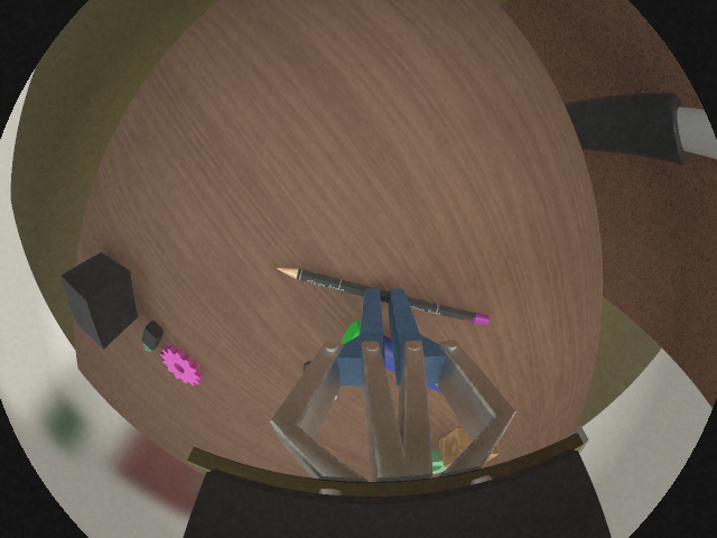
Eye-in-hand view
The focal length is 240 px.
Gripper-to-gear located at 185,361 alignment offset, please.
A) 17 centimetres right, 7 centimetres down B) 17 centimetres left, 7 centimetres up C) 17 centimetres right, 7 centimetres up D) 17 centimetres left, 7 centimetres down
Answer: D
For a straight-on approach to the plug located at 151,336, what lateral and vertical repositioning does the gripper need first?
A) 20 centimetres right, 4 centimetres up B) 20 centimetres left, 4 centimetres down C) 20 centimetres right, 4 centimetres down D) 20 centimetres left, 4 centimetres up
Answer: B
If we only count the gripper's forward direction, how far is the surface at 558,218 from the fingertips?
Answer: 1 centimetre
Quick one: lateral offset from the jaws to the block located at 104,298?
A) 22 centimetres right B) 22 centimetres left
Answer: B
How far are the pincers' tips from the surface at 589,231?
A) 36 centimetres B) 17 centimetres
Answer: B
